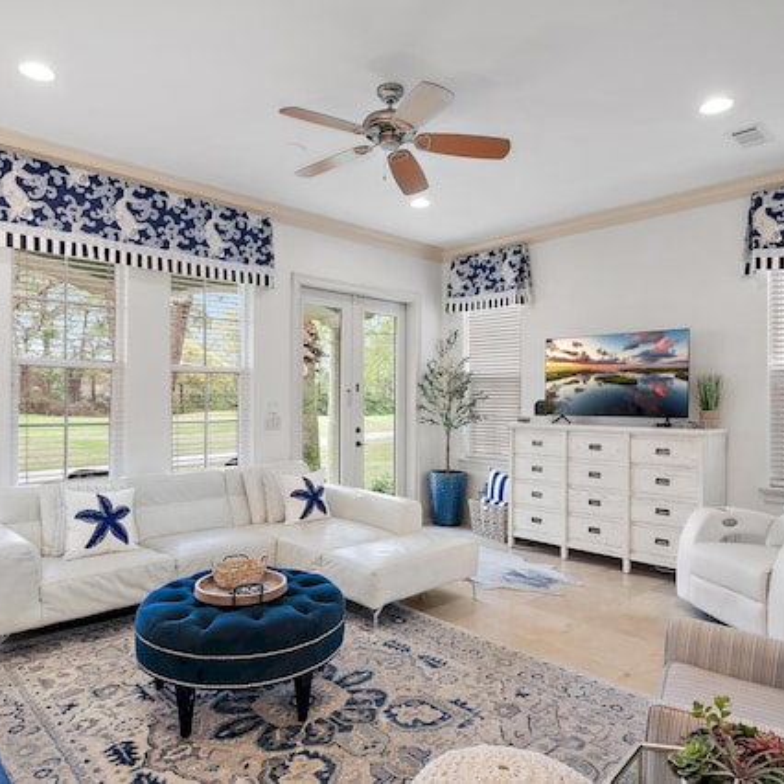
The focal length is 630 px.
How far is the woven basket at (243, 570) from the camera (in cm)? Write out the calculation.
Endpoints: (211, 574), (267, 563)
Physical span ≈ 24.5 cm
Span in pixels = √((267 − 211)² + (574 − 563)²) = 57 px
Depth = focal length × physical span ÷ span in pixels = 630 × 24.5 ÷ 57 = 270.8 cm
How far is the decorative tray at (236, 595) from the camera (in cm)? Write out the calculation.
Endpoints: (192, 593), (288, 585)
Physical span ≈ 40.0 cm
Span in pixels = √((288 − 192)² + (593 − 585)²) = 96 px
Depth = focal length × physical span ÷ span in pixels = 630 × 40.0 ÷ 96 = 262.5 cm
